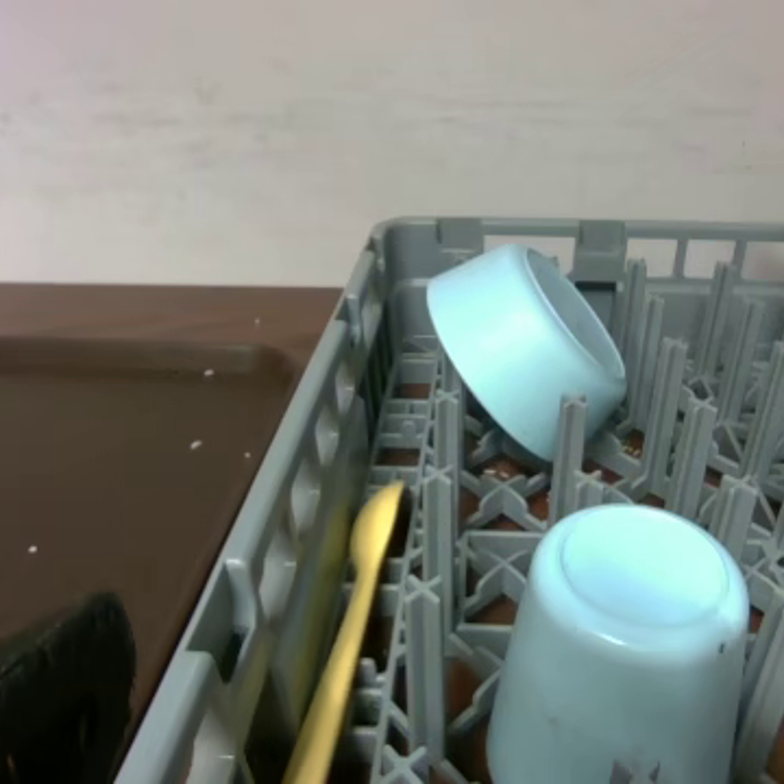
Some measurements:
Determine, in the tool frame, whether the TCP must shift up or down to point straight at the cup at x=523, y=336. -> down
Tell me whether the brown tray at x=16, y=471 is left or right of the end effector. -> left
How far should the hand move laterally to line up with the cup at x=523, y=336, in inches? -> right: 1.0
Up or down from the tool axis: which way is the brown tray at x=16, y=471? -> down
